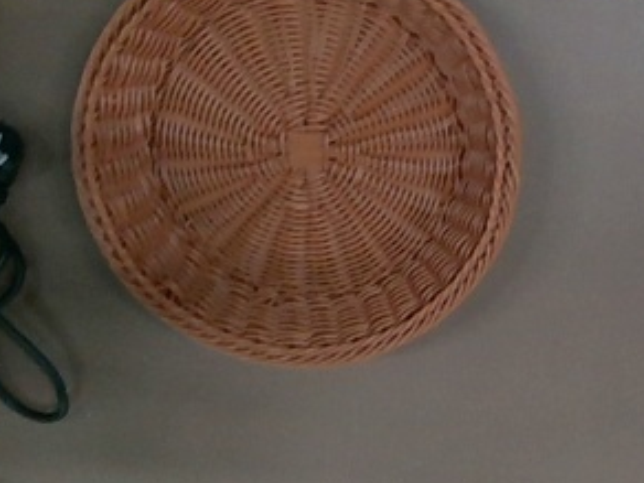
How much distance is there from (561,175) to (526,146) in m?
0.034

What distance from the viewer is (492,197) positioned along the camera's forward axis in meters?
0.569

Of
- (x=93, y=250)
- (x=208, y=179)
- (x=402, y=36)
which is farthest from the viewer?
(x=93, y=250)

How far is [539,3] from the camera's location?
57.9 cm

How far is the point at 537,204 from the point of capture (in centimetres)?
61.6

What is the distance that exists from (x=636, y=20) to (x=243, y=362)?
386 mm

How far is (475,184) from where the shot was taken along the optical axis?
585mm

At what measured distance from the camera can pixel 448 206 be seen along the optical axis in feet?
1.977

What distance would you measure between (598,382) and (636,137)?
0.193 metres

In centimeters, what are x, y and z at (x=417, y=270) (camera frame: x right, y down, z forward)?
(6.9, 2.0, 60.9)

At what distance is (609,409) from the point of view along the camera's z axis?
651 millimetres

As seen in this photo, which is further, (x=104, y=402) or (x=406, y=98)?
(x=104, y=402)

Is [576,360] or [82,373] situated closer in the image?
[576,360]

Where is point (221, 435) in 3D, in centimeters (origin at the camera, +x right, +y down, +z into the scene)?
(-7.4, 14.9, 69.1)

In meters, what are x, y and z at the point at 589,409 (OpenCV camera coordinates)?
(0.210, 0.132, 0.653)

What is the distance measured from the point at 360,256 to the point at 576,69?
206mm

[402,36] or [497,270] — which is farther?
[497,270]

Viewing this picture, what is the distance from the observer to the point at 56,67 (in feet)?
2.068

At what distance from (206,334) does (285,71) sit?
0.615 feet

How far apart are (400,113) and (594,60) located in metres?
0.145

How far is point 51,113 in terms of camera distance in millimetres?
640

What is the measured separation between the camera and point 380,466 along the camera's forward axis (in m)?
0.684

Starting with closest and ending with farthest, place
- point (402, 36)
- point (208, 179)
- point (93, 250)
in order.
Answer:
1. point (402, 36)
2. point (208, 179)
3. point (93, 250)
